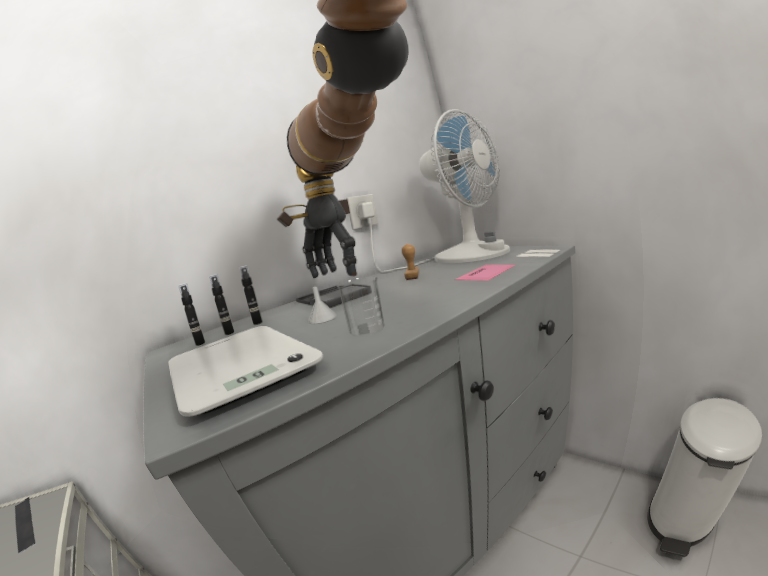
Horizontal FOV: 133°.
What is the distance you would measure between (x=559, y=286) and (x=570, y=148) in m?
0.39

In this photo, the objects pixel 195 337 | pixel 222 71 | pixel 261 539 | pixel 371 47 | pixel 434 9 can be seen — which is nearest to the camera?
pixel 371 47

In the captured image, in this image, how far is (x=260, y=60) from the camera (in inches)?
24.71

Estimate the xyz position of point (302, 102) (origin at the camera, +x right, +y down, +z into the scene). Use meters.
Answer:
(-0.202, -0.459, 0.713)

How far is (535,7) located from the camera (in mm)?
641

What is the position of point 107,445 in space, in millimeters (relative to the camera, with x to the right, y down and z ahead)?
(-574, 327, 460)

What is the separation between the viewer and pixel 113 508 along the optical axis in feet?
1.46

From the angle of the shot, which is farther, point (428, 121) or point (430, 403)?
point (428, 121)

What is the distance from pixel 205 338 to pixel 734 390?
130.8 centimetres

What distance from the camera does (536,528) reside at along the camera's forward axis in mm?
730

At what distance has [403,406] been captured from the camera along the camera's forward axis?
1.379ft

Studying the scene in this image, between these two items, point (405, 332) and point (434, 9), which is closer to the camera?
point (405, 332)

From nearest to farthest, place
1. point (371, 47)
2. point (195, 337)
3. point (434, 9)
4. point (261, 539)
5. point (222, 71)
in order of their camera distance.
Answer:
point (371, 47) → point (261, 539) → point (195, 337) → point (222, 71) → point (434, 9)

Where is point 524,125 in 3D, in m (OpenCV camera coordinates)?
(0.413, -0.477, 0.830)

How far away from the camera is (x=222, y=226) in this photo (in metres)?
0.62

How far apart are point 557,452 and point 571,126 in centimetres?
98.2

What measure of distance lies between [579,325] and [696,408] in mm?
445

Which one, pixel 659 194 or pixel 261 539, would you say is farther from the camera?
pixel 659 194

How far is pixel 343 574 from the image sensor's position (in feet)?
1.21

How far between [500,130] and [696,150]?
58.4 cm

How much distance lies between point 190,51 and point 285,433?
0.79 m

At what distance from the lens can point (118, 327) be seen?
1.616 feet

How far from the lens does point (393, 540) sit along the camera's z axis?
0.43m
